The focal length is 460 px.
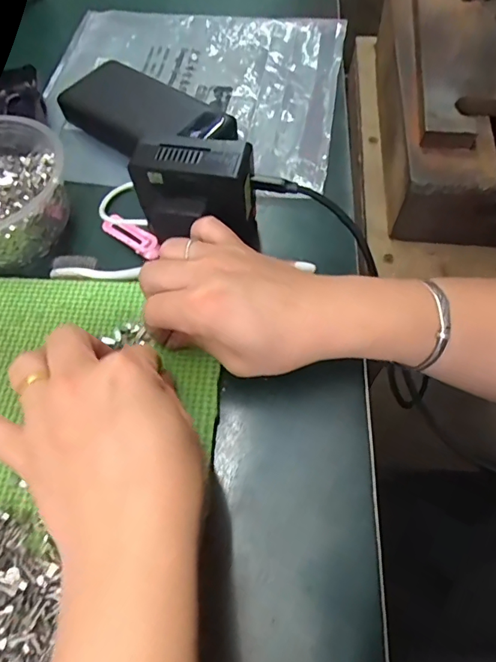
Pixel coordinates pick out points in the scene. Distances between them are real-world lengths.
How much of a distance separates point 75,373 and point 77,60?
414 millimetres

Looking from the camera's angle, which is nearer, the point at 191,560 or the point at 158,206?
the point at 191,560

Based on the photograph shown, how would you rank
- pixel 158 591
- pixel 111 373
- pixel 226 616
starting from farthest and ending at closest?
pixel 226 616 > pixel 111 373 > pixel 158 591

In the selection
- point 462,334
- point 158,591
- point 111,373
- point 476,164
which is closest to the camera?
point 158,591

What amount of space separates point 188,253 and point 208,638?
7.91 inches

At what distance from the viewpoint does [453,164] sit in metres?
0.30

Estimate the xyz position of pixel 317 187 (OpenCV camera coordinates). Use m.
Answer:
(0.055, -0.114, 0.364)

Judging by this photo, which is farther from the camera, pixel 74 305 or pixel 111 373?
pixel 74 305

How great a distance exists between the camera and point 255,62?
450 millimetres

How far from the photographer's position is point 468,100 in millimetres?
323

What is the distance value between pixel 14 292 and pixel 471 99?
13.71 inches

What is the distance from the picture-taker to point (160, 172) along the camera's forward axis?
29.3cm

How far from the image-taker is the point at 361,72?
0.45 meters

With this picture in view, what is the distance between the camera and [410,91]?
337 mm

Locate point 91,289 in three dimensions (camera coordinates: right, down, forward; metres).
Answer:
(-0.110, -0.029, 0.324)

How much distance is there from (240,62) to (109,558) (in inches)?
17.70

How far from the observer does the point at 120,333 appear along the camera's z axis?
300 millimetres

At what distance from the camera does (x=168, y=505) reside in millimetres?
183

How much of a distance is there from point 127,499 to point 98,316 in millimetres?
162

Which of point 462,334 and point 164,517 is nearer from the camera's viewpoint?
point 164,517

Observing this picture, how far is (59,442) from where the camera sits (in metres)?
0.19

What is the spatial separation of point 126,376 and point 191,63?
15.35 inches

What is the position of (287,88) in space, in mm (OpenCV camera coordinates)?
(37, -228, 434)
